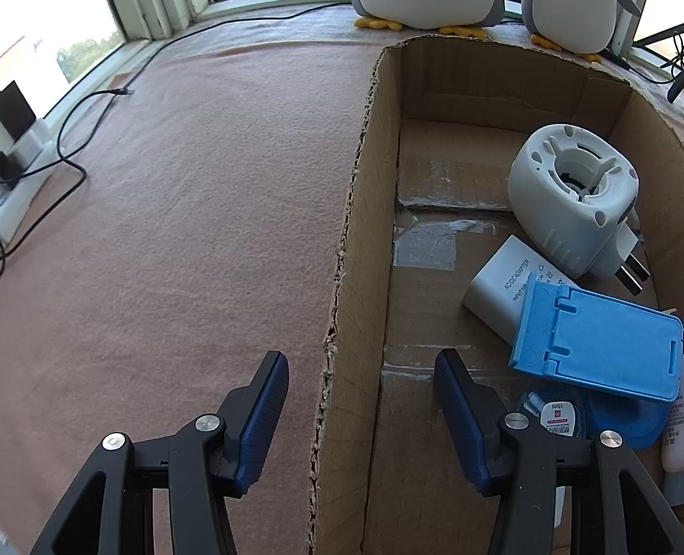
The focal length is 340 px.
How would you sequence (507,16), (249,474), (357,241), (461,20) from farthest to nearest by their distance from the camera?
(507,16) > (461,20) > (357,241) > (249,474)

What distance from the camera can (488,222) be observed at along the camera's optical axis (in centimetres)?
15.6

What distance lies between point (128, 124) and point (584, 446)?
15.48 inches

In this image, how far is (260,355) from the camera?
0.467 feet

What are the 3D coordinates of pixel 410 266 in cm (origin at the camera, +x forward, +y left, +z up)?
(15.0, -3.1, 0.5)

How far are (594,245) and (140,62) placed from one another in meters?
0.56

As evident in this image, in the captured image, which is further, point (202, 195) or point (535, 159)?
point (202, 195)

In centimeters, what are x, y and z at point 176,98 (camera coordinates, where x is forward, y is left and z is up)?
(26.7, 16.5, 17.4)

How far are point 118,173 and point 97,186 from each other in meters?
0.02

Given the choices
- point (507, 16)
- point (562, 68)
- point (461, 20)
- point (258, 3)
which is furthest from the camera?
point (258, 3)

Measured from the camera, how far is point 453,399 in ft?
0.30

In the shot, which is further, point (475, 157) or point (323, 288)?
point (475, 157)

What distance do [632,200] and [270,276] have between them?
0.17 meters

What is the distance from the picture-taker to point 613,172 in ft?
0.34

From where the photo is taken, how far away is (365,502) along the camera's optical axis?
10.2 centimetres

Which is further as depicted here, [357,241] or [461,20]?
[461,20]

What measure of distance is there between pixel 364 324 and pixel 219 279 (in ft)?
0.30

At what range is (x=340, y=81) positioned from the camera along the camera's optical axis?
9.46 inches

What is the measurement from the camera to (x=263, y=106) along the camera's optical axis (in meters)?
0.23

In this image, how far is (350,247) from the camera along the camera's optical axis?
0.297 feet

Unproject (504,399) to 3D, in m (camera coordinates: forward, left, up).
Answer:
(0.117, -0.064, -0.049)

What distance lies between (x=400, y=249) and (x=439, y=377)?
0.07 m

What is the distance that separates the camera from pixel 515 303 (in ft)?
0.37
